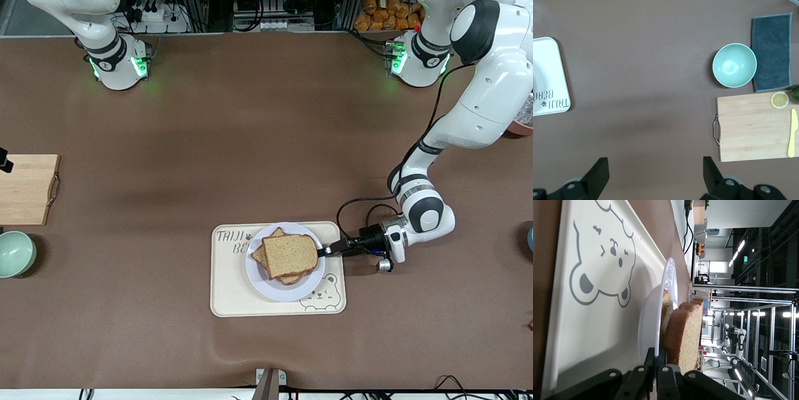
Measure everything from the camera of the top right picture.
**Give me the range from the camera to the spot at 691,191. In cm, please. Use a full sentence.**
Measured from the camera, the spot at 691,191 is 61.1 cm away.

**Depth-wise, the spot at 546,179 or the spot at 704,63: which comes first? Use a full sentence.**
Of the spot at 546,179 and the spot at 704,63, the shallower in depth is the spot at 704,63.

**How far is the cutting board at 757,125 from where the picture was taken? In cm, please. Use a full sentence.**
The camera is separated from the cutting board at 757,125 by 55.2 cm.

**Find the depth of the spot at 536,100. In cm, please. Use a full sentence.**
Seen from the camera, the spot at 536,100 lies at a depth of 59.2 cm.

**30 cm — is the spot at 595,98 closer than that to the camera? (Y/N)**
N

